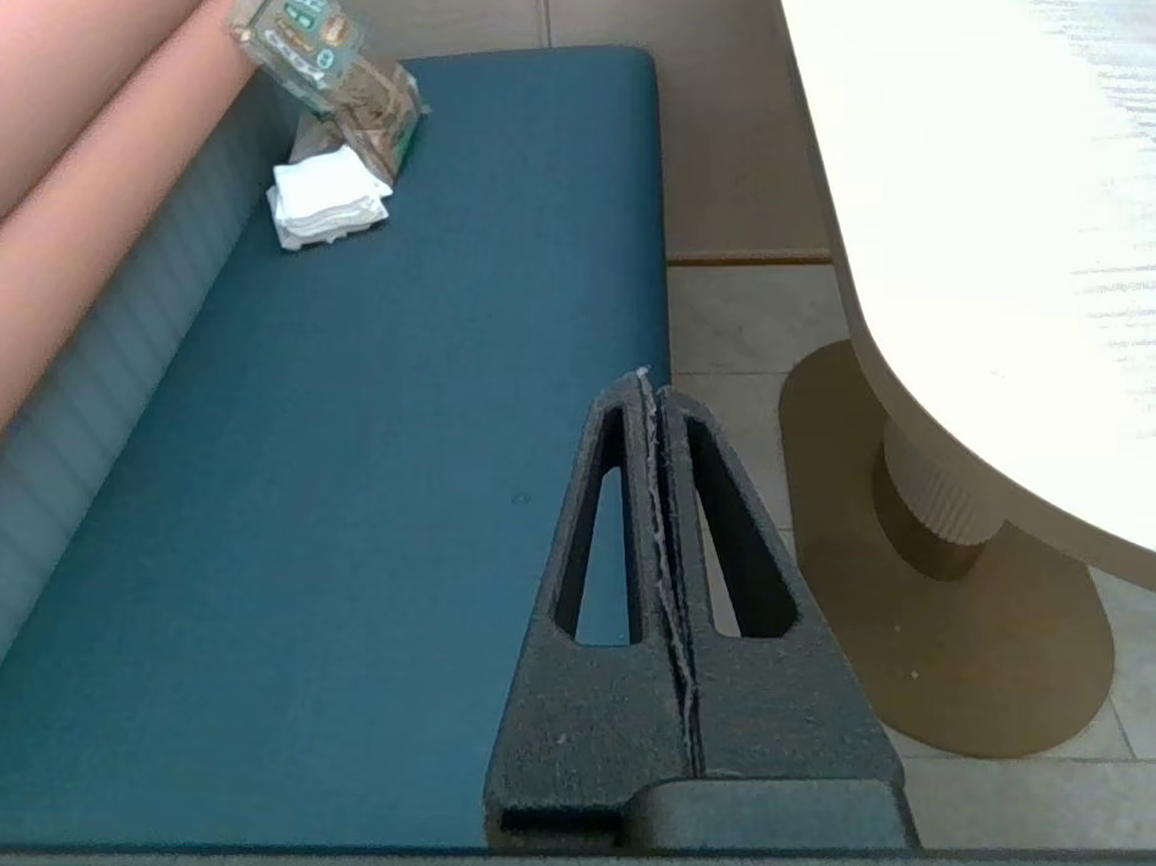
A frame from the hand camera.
Relative to the camera, the folded white napkin sits at a depth of 95 centimeters.
Relative to the camera, the snack packet sits at a depth of 97 centimeters.
Edge to edge, the folded white napkin spans 15 centimeters.
